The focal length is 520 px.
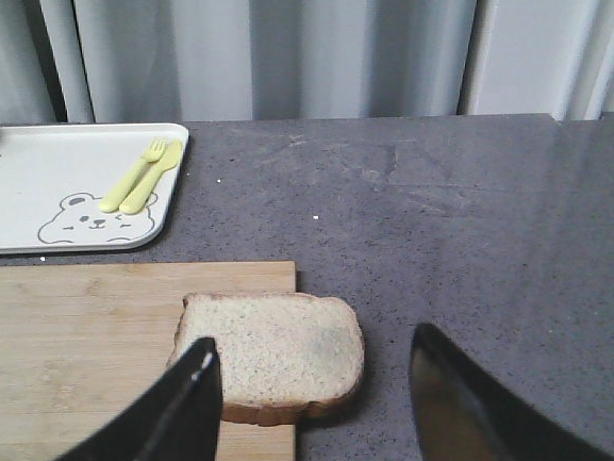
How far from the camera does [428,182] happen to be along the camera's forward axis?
0.613 m

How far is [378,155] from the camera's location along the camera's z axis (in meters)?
0.666

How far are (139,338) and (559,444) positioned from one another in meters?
0.377

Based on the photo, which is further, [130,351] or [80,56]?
[80,56]

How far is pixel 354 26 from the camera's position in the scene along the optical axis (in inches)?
27.81

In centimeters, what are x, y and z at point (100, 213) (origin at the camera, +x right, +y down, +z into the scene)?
(-21.9, -1.8, 55.9)

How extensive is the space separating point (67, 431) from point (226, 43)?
537mm

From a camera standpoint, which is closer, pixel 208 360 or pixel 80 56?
pixel 208 360

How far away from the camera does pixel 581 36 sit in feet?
2.220

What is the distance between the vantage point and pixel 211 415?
0.324 ft

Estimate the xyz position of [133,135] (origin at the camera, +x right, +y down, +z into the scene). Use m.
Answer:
(-0.232, -0.127, 0.705)

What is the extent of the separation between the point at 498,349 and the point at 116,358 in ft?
0.957

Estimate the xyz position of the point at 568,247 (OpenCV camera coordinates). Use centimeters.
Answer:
(25.5, 1.7, 51.3)

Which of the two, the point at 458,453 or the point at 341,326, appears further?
the point at 341,326

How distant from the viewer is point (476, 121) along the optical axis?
74.1 centimetres

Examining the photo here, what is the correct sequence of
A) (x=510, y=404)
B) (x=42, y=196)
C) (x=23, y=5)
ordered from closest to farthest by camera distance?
1. (x=510, y=404)
2. (x=42, y=196)
3. (x=23, y=5)

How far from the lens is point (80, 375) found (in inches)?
14.88

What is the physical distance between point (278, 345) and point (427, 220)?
9.74 inches

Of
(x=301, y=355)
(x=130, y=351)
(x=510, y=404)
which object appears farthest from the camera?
(x=130, y=351)

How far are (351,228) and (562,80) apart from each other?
1.335ft

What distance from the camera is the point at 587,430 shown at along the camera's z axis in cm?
35.7

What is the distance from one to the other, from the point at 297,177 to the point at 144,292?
25.0 centimetres

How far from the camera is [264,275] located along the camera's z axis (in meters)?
0.461
